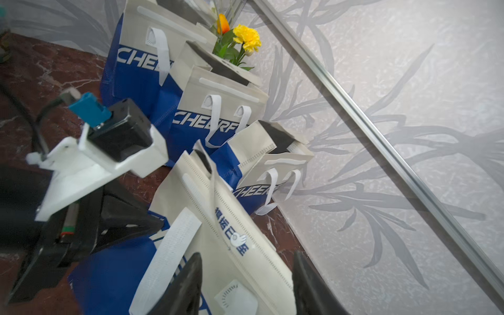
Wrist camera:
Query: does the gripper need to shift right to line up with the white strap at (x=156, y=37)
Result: no
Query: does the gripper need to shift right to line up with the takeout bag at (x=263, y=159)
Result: yes
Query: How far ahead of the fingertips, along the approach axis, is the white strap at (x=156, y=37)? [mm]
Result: 347 mm
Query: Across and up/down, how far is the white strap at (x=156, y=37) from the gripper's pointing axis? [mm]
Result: 180 mm to the left / 131 mm up
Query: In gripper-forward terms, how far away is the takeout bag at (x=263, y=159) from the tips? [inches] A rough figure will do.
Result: 7 in
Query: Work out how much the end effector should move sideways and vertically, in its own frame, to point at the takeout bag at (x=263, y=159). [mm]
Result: 25 mm to the right / 37 mm down
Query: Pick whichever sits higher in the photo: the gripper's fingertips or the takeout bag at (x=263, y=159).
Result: the takeout bag at (x=263, y=159)
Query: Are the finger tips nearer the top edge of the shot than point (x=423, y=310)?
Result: yes
